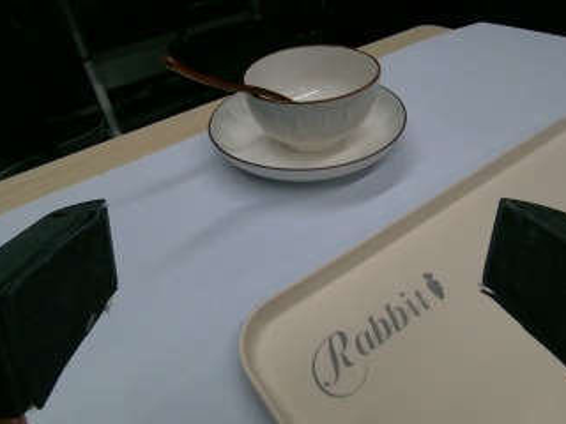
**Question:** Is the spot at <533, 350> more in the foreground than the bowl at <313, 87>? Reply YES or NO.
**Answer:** YES

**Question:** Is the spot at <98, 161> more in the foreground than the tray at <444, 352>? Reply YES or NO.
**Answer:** NO

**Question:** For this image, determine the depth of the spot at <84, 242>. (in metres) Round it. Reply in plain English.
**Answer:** Measured from the camera, the spot at <84, 242> is 0.08 m away.

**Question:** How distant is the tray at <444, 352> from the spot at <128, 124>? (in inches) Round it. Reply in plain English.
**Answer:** Measured in 3D, the distance from the spot at <128, 124> to the tray at <444, 352> is 71 in.

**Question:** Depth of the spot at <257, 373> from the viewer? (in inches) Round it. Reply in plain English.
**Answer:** The z-distance from the camera to the spot at <257, 373> is 8 in.

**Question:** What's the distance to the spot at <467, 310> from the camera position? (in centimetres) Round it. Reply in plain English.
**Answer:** The spot at <467, 310> has a depth from the camera of 22 cm.

